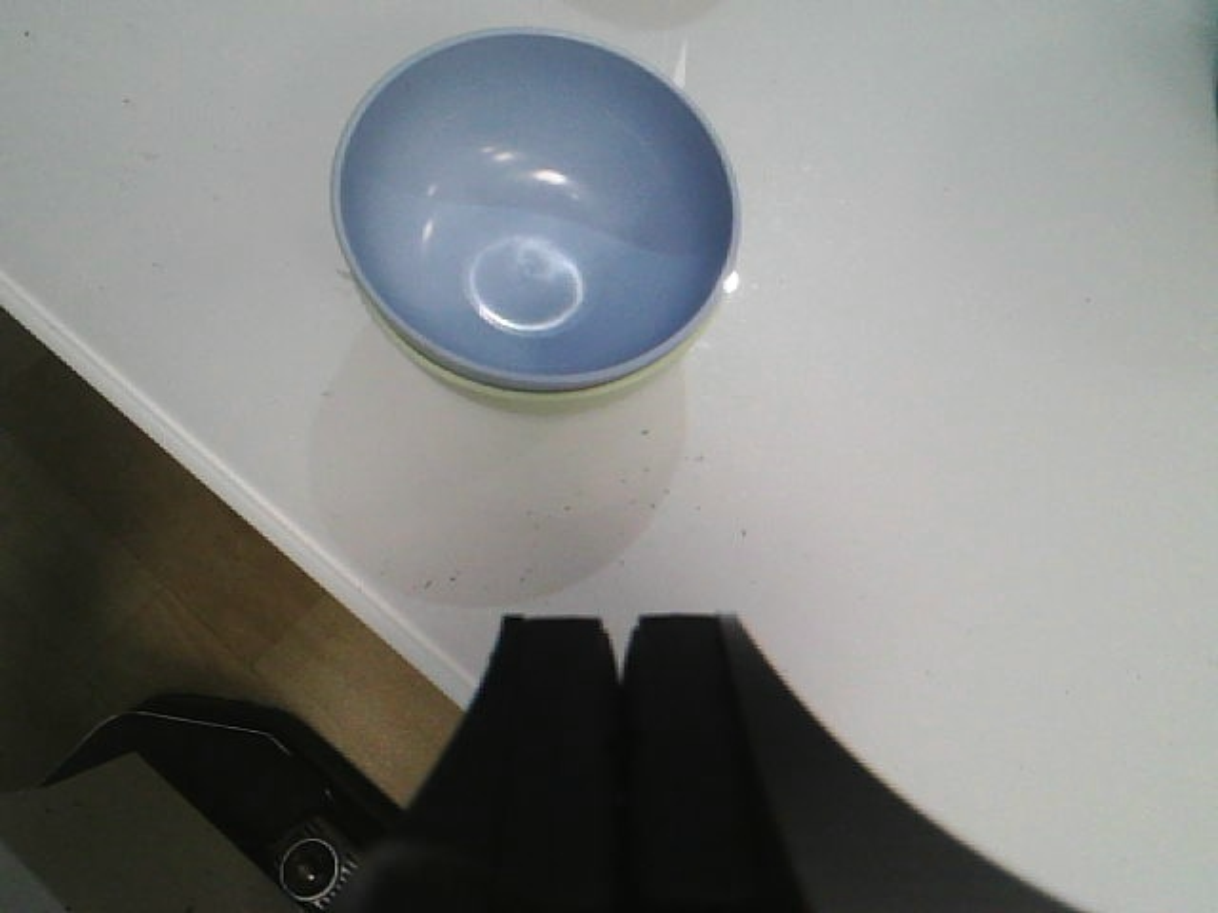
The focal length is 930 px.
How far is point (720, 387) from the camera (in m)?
0.37
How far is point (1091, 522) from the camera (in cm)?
35.2
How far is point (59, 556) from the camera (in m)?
1.04
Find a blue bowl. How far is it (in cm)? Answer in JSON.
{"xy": [535, 194], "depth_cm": 36.7}
